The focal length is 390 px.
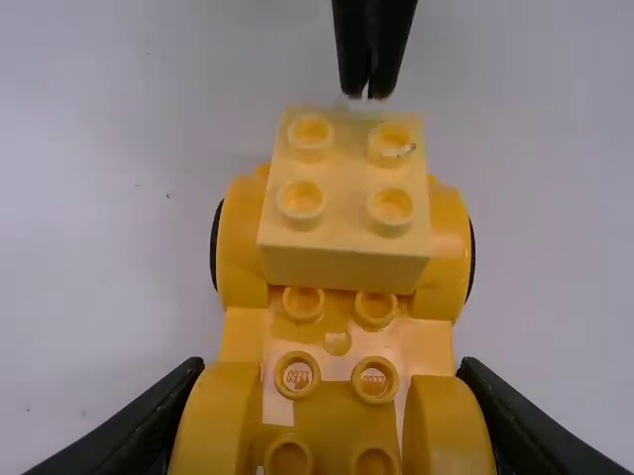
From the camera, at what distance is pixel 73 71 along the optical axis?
0.14 meters

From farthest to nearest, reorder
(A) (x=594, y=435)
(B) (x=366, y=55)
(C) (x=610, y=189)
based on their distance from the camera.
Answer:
(C) (x=610, y=189), (A) (x=594, y=435), (B) (x=366, y=55)

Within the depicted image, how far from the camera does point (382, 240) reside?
2.85 inches

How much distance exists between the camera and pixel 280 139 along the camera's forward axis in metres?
0.08

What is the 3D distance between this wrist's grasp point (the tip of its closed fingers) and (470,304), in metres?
0.04

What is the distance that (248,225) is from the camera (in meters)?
0.09

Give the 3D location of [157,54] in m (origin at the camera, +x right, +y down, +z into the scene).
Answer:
(-0.063, -0.070, 0.143)

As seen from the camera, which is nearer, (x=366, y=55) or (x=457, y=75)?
(x=366, y=55)

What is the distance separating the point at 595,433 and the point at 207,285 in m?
0.11

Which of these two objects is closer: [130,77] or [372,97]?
[372,97]

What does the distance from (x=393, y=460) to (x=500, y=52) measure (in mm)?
146

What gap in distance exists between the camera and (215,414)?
0.229 ft

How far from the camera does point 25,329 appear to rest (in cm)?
10.3

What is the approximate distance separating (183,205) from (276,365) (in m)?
0.06

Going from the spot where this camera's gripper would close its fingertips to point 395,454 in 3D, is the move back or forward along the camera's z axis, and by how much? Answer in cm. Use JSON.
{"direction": "back", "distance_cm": 2.0}

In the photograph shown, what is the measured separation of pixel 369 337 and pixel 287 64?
106 millimetres

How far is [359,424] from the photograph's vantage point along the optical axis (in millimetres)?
78

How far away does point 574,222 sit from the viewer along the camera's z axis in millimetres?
118

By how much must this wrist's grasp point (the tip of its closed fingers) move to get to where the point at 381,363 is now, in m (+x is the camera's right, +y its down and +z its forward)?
(0.011, -0.009, -0.014)

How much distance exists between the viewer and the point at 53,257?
111 millimetres

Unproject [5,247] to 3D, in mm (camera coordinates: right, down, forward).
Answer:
(-94, 2, 112)

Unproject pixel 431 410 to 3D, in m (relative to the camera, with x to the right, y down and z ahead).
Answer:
(0.020, 0.032, 0.072)

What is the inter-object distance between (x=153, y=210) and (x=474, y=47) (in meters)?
0.13

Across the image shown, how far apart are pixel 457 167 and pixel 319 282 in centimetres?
6.9

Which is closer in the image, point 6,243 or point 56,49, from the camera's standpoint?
point 6,243

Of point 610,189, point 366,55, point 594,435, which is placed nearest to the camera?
point 366,55

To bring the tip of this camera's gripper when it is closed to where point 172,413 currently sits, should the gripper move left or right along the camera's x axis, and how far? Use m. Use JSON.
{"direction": "left", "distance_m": 0.030}
